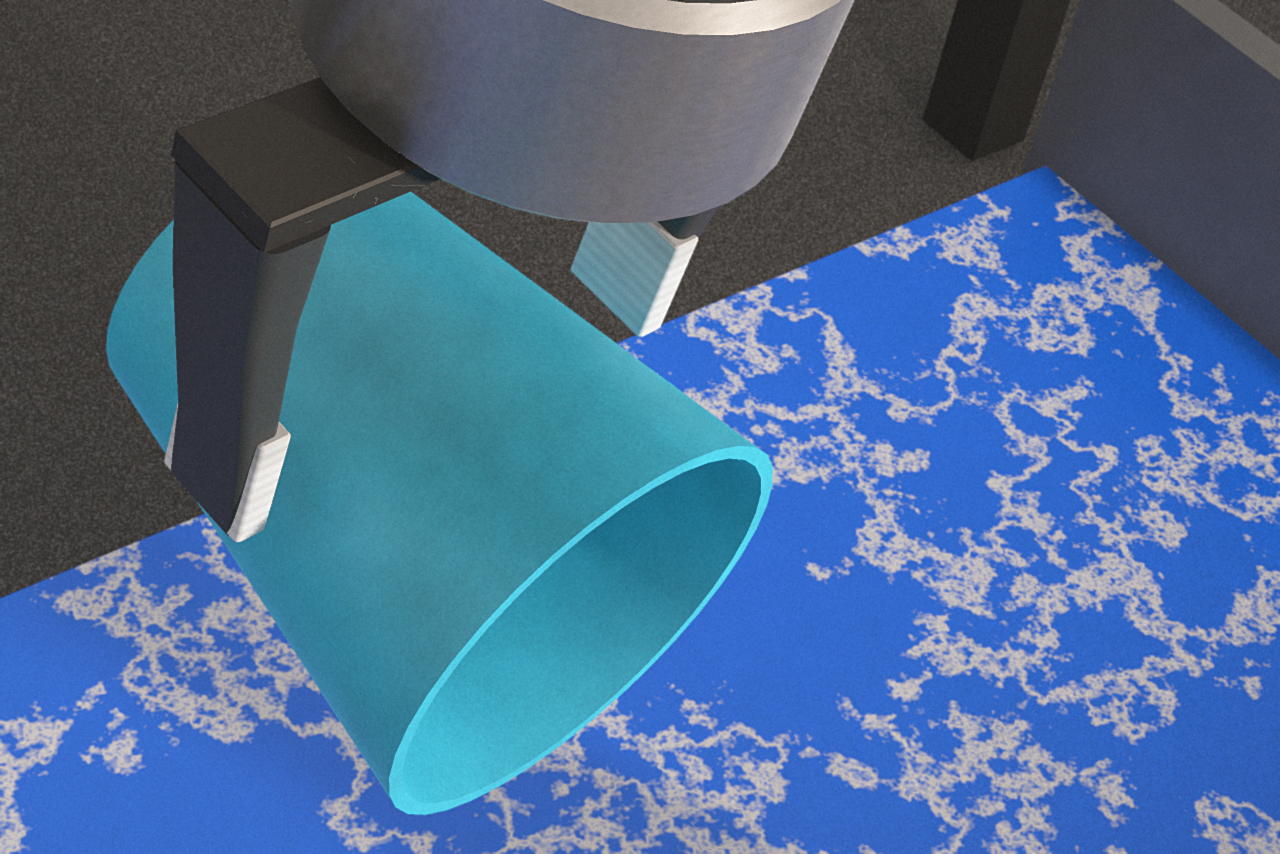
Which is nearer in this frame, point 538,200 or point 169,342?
point 538,200

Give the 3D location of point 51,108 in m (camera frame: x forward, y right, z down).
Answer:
(2.031, -0.506, -0.274)

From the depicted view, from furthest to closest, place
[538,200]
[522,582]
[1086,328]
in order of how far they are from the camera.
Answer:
[1086,328], [522,582], [538,200]

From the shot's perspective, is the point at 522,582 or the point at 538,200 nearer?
the point at 538,200

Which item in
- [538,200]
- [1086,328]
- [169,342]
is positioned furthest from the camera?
[1086,328]

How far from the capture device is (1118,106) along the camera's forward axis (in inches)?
43.00

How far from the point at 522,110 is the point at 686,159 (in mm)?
26

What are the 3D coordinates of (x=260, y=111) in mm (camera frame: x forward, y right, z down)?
(345, -56, -46)

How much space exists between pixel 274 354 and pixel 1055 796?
57.2cm

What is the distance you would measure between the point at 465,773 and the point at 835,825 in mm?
420

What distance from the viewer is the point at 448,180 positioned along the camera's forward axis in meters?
0.343

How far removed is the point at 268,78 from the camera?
210.5cm

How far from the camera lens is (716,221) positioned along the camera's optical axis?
6.750 feet

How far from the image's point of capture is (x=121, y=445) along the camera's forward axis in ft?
5.798

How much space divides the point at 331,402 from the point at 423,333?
0.020m

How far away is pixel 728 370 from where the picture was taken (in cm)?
100.8

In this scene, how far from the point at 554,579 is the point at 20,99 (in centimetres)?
167.4

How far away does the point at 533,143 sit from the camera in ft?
1.098

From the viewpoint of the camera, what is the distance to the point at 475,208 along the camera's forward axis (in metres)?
2.021

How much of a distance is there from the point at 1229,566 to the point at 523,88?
69.9 centimetres

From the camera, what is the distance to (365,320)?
41.2cm

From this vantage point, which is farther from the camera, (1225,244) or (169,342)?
(1225,244)

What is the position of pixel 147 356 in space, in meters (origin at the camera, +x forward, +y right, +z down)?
(0.431, -0.090, -0.013)
